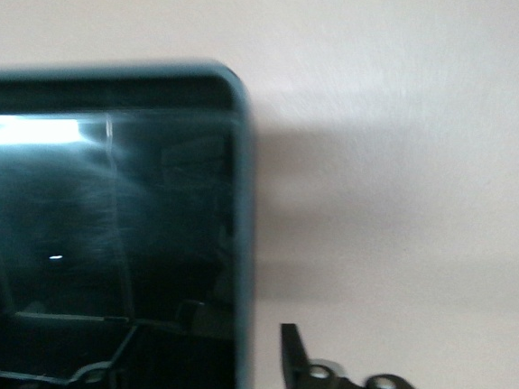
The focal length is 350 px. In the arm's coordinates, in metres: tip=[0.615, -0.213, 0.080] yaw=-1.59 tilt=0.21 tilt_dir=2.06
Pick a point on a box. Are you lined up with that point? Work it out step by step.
Box: at (242, 219)
Going straight down, the gripper lands at: (241, 278)
Error right in the image: about 0.001 m
Error up in the image: about 0.040 m
Image right, in the arm's axes = (cos(yaw), sin(yaw)) = (cos(-1.59), sin(-1.59)) = (-0.019, -1.000)
Image up, in the arm's axes = (-sin(yaw), cos(yaw)) = (1.000, -0.019)
Move = error right * image right + error up * image up = 0.001 * (-0.019, -1.000) + 0.040 * (1.000, -0.019) = (0.040, -0.002) m
Goal = tip + move = (0.615, -0.213) + (0.040, -0.002) = (0.655, -0.215) m
Length of the move = sqrt(0.040^2 + (-0.002)^2) = 0.040 m
Lined up (within 0.02 m)? 0.040 >= 0.02, so no
